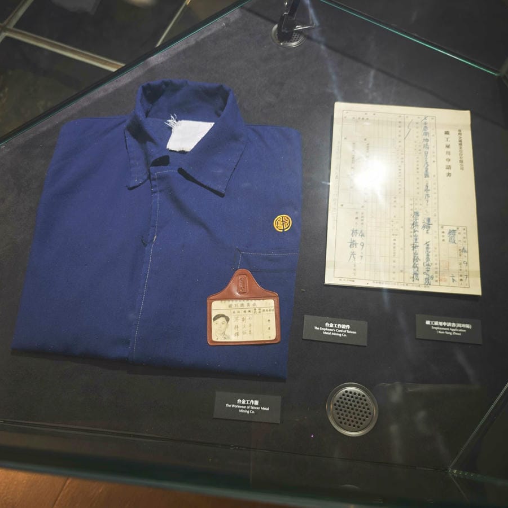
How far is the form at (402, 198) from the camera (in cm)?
68.7
